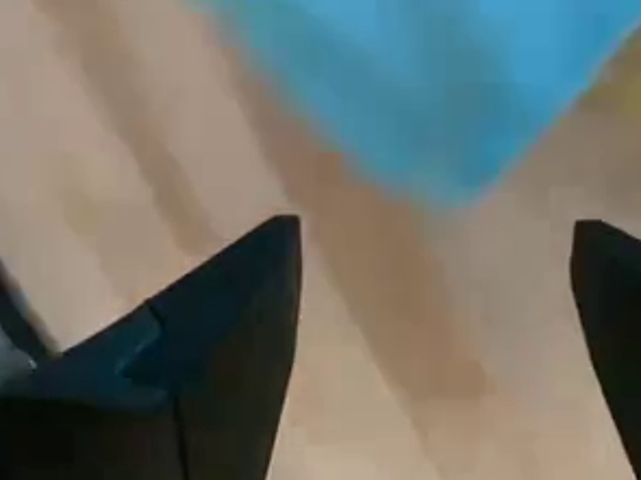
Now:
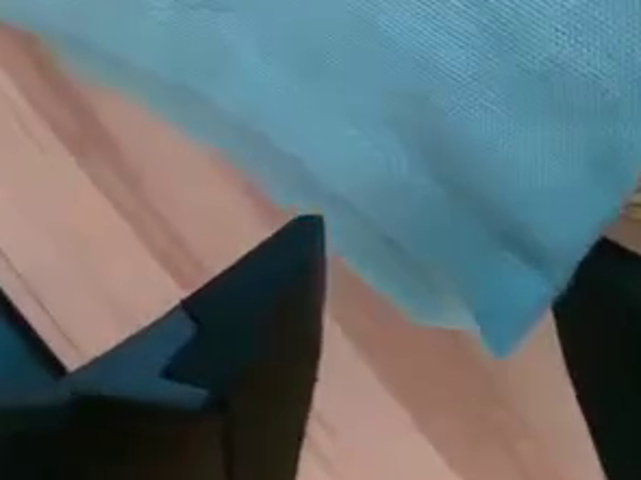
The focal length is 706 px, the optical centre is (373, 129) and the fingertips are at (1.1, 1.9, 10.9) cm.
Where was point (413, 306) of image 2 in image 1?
[385, 173]
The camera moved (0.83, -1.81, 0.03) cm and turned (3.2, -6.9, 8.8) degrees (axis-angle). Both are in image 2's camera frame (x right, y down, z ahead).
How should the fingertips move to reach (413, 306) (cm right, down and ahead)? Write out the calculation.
Match in image 1: (385, 173)
Lens distortion: small
Without the rotation = (385, 173) rotated by (-3.2, 6.9, -8.8) degrees = (480, 204)
Parallax in y = 204 - 306 = -102 px
Pixels from centre = 204 - 129 = 75 px
Depth = (focal length · move down - pixels from centre · move ahead) / parallax = (706 · (-1.81) - 75 · 0.03) / (-102) = (-1277.86 - 2.25) / (-102) = -1280.11 / (-102) = 12.6 cm
Right of the camera = (x - centre x) · depth / focal length = (413 - 373) · 12.6 / 706 = 0.7 cm
Down from the camera = (y - centre y) · depth / focal length = (306 - 129) · 12.6 / 706 = 3.2 cm
From the fingertips = (right, down, depth) - fingertips = (0.7, 3.2, 12.6) - (1.1, 1.9, 10.9) = (-0.4, 1.3, 1.7) cm
If I closed now, would that point be between the fingertips? maybe
